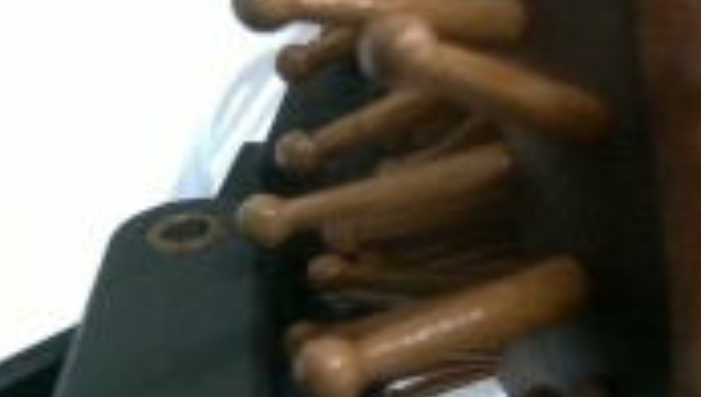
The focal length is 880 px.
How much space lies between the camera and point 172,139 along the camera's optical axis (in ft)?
0.83

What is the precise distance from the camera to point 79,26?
0.26 meters

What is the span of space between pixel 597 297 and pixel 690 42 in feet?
0.08

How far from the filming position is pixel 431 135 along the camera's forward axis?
8.8 centimetres

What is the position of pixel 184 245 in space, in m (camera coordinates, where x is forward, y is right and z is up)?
(0.084, -0.015, -0.004)

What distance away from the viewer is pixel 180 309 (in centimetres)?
7.5

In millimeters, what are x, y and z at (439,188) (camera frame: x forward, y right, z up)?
(79, 8, 1)

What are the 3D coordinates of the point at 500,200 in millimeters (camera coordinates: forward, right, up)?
(79, 14, 0)

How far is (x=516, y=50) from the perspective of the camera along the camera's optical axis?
7.4 centimetres

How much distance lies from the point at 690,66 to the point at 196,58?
9.01 inches

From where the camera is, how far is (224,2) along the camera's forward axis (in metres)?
0.28

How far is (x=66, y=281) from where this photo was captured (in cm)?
22.2

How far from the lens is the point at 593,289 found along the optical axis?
70 mm

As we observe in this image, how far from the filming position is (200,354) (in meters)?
0.07
